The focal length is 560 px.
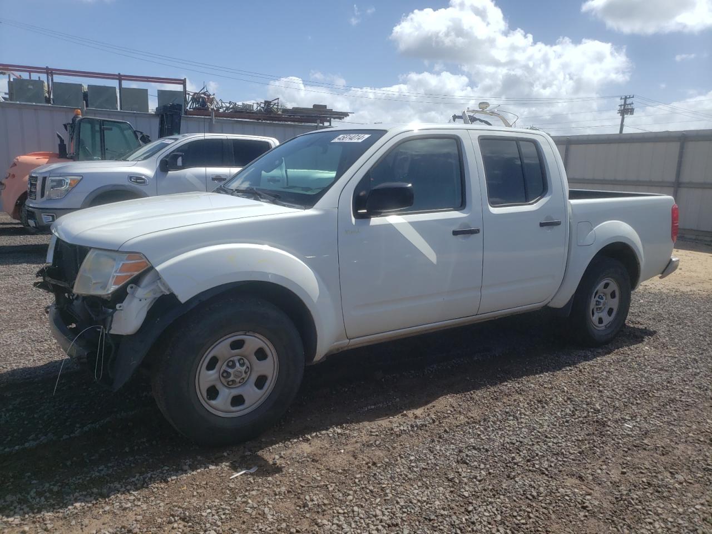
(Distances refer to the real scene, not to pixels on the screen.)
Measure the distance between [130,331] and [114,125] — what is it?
10.4m

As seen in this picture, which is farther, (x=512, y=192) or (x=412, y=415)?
(x=512, y=192)

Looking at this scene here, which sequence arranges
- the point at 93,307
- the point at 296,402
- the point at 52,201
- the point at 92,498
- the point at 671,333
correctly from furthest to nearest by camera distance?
the point at 52,201 > the point at 671,333 > the point at 296,402 > the point at 93,307 > the point at 92,498

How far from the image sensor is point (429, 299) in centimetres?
411

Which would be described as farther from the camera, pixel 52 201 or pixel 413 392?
pixel 52 201

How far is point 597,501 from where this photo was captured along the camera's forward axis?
292 centimetres

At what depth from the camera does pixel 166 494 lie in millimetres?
2861

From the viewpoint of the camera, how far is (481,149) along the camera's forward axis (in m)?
4.52

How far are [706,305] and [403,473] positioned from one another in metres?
6.15

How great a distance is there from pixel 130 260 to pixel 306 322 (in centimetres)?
114

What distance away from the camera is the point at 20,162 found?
11.0 m

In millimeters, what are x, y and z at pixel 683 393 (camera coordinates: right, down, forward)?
(2546, 984, 4359)

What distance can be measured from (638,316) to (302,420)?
186 inches

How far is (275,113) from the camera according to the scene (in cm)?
2238

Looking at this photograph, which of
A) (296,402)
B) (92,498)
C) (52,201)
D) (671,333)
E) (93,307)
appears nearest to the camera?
(92,498)

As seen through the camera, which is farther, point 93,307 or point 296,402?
point 296,402

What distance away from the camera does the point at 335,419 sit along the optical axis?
3.78m

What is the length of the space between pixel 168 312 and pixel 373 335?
1462 mm

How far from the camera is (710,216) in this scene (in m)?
14.6

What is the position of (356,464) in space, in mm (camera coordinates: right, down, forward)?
(5, 1127, 3205)

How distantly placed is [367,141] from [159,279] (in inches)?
70.7

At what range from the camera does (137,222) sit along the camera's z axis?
3.31 metres

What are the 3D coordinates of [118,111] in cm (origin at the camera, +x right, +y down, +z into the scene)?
(-665, -435, 1569)
